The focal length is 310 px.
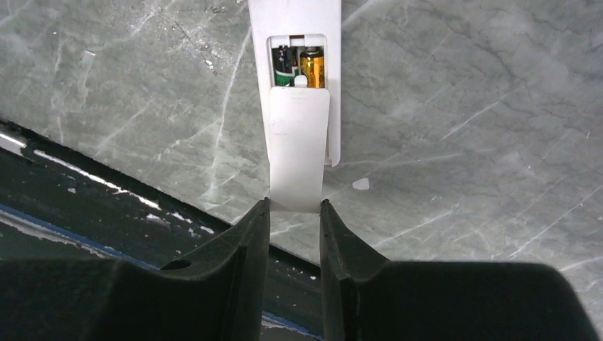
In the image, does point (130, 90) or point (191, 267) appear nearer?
point (191, 267)

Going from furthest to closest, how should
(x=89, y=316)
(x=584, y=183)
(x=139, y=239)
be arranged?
(x=139, y=239), (x=584, y=183), (x=89, y=316)

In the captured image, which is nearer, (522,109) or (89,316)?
(89,316)

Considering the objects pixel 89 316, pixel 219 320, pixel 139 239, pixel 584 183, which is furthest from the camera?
pixel 139 239

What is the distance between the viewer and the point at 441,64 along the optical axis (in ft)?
0.47

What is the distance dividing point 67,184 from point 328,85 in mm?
179

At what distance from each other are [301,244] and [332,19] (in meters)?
0.14

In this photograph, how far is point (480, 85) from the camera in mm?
146

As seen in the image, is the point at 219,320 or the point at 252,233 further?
the point at 252,233

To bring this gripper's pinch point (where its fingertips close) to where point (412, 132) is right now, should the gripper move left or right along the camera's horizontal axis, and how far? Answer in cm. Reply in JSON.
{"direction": "right", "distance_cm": 6.1}

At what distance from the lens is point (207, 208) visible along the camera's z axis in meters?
0.20

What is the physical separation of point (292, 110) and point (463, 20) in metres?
0.08

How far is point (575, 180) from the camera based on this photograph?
0.558ft

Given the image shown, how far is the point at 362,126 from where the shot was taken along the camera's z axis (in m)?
0.16

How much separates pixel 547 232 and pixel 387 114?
5.27 inches

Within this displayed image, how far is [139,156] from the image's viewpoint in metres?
0.18

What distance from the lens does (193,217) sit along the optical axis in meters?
0.20

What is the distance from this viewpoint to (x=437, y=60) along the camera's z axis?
0.14 meters

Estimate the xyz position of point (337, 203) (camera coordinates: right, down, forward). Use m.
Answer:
(0.019, 0.021, 0.189)

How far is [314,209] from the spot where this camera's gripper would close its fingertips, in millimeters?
10

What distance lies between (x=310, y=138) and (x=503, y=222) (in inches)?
5.58

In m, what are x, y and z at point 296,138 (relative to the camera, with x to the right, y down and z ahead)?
(-0.004, -0.013, 0.129)

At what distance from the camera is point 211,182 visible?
0.19 m

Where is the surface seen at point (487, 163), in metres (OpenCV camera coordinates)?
(0.099, -0.003, 0.168)

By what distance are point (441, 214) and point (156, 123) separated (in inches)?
6.86

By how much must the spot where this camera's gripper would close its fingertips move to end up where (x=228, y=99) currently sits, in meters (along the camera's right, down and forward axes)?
(-0.034, -0.054, 0.008)

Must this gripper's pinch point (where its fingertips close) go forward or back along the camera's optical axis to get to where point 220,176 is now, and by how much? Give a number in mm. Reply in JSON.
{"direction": "forward", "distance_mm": 34}
